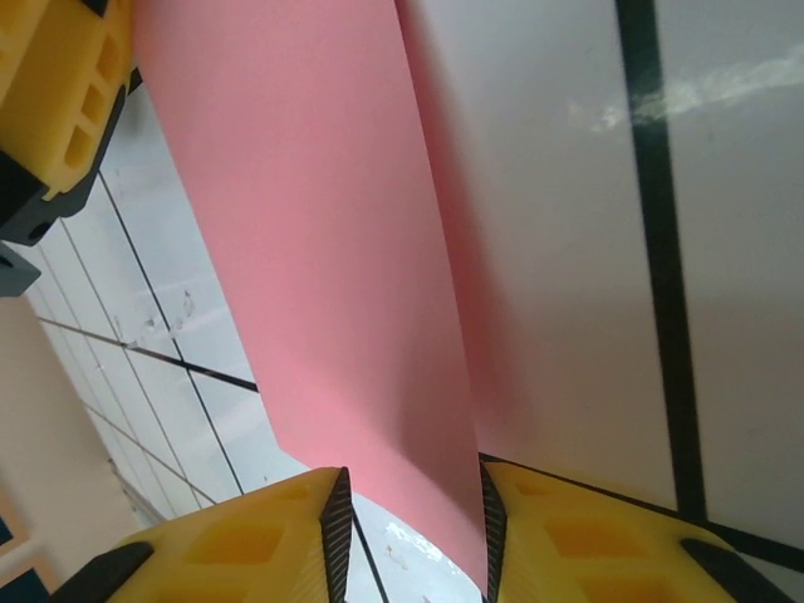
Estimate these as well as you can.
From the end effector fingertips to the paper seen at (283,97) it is 8.0 cm.
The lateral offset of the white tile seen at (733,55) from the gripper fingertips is 3.0 cm to the right.
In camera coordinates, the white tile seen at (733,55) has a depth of 4.8 cm.
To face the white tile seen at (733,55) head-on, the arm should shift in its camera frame up.
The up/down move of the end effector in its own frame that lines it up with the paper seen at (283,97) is 6.6 cm up.
